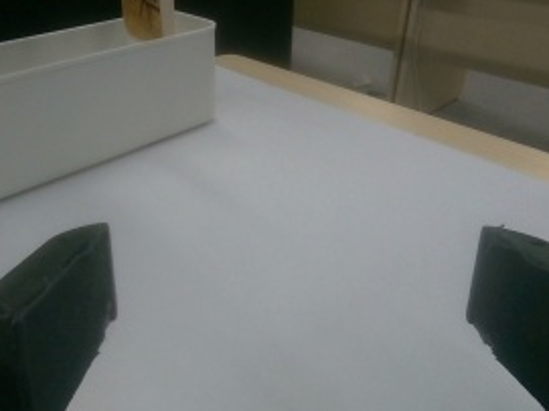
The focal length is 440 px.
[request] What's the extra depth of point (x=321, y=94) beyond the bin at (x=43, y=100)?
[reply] 22.7 cm.
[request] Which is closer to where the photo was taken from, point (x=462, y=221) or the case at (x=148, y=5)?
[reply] Point (x=462, y=221).
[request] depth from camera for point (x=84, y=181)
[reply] 36.2 cm.
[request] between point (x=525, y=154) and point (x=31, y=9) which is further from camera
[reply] Point (x=31, y=9).
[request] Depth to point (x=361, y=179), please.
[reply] 36.9 cm.
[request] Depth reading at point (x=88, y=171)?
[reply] 37.4 cm.
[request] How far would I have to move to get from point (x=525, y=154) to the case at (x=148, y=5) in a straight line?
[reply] 38.0 cm.
